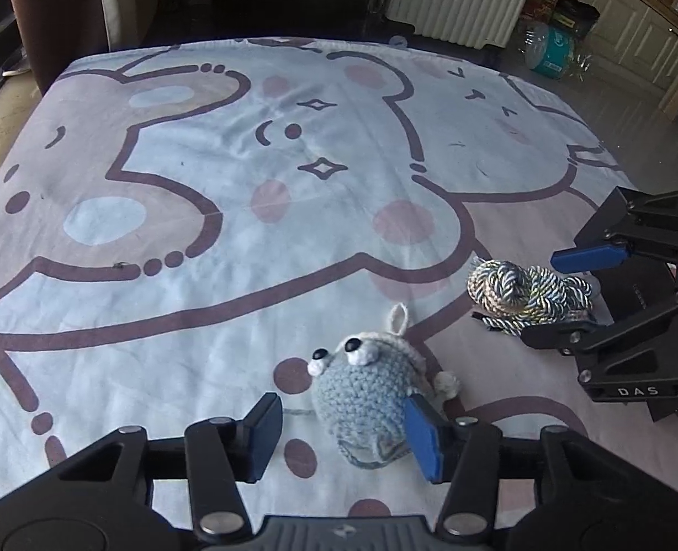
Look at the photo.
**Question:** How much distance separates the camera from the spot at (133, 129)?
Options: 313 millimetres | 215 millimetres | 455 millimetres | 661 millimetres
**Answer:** 313 millimetres

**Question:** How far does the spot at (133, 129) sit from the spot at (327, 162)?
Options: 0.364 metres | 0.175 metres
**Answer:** 0.175 metres

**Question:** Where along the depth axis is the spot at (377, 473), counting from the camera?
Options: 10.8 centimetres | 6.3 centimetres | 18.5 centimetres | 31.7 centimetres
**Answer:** 18.5 centimetres

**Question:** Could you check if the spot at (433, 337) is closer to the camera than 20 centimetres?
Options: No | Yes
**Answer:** No

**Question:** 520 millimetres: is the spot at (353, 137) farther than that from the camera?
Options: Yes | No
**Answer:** No

